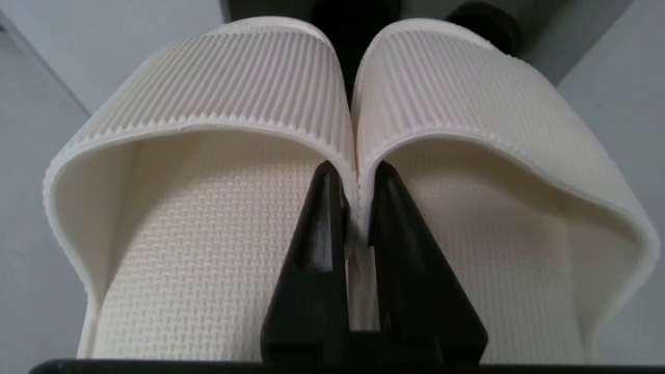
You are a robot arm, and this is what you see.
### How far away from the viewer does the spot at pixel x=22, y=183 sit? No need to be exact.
29 inches

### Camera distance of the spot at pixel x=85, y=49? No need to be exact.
14 inches

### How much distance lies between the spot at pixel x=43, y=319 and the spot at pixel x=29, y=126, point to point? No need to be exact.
18 inches

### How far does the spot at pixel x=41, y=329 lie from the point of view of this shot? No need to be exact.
24 inches

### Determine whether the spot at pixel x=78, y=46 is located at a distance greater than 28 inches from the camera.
nope

